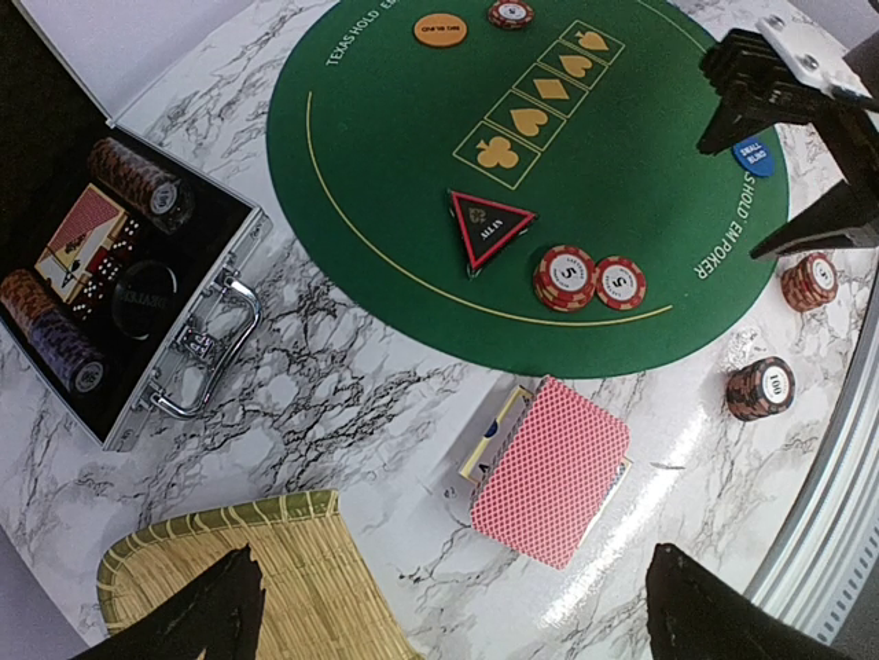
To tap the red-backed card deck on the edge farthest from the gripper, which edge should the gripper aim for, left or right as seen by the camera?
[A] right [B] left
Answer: [A] right
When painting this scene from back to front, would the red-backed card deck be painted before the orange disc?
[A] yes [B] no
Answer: [B] no
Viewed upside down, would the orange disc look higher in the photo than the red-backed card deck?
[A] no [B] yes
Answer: [A] no
